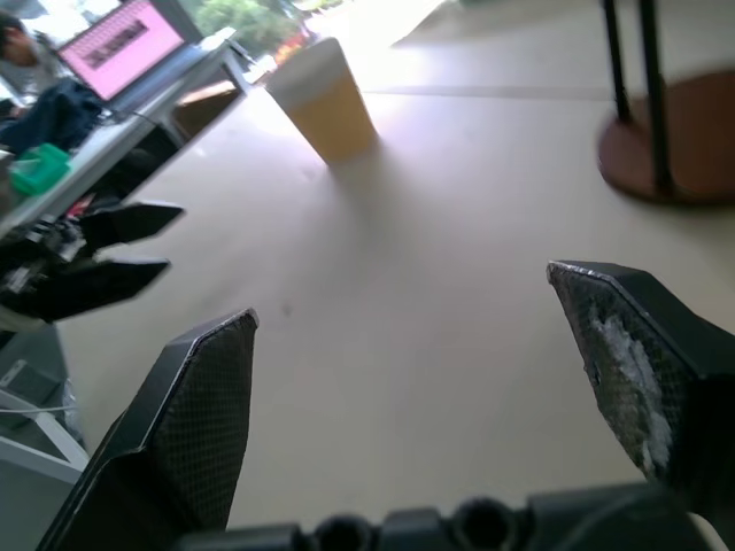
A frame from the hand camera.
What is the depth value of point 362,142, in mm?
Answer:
I'd estimate 394 mm.
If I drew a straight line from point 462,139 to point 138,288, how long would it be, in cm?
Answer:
Roughly 25 cm.
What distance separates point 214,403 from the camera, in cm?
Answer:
It's 8 cm away.
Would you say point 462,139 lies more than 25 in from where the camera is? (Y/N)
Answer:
N
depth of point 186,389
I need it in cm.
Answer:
About 7 cm from the camera.
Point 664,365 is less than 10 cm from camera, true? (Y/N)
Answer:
Y
